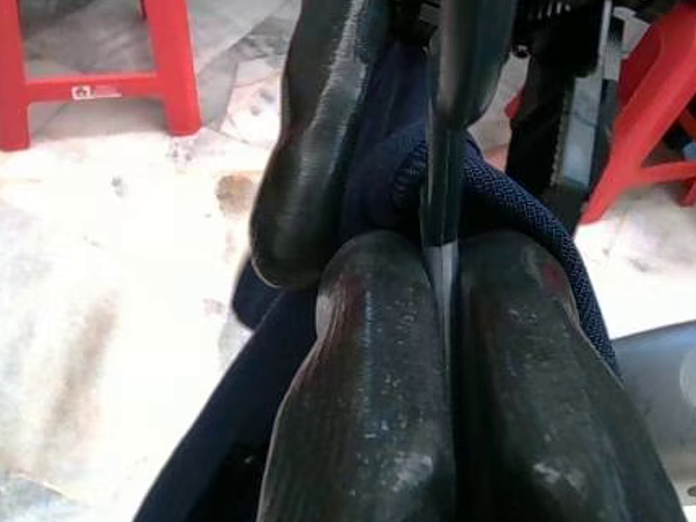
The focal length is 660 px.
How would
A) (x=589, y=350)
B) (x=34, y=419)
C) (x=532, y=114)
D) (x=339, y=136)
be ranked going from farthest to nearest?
1. (x=34, y=419)
2. (x=532, y=114)
3. (x=339, y=136)
4. (x=589, y=350)

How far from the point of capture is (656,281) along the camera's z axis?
122.0 centimetres

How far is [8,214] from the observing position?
99.1 centimetres

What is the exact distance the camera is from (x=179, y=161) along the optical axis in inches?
43.83

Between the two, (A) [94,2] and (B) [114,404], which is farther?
(A) [94,2]

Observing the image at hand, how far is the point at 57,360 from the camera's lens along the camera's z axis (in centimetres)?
89.1

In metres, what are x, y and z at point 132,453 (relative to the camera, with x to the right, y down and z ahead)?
(-0.268, 0.239, 0.852)

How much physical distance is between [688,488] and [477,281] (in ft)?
0.955

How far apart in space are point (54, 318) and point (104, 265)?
0.103 m

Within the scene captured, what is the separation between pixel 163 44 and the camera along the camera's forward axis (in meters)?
1.014

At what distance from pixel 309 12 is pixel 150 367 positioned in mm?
843

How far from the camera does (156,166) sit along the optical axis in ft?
3.605

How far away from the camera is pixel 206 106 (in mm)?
1200

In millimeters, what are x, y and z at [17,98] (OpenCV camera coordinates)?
(-490, -242, 988)

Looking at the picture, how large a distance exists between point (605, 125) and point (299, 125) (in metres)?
0.070

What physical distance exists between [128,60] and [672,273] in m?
1.103

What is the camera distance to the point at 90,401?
34.36 inches

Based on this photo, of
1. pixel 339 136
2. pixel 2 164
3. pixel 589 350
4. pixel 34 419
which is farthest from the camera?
pixel 2 164

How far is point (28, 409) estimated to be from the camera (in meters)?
0.852

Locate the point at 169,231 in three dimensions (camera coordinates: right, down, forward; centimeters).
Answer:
(-27.5, -4.7, 103.4)

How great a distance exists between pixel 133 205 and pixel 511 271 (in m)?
1.037

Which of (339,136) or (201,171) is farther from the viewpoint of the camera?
(201,171)
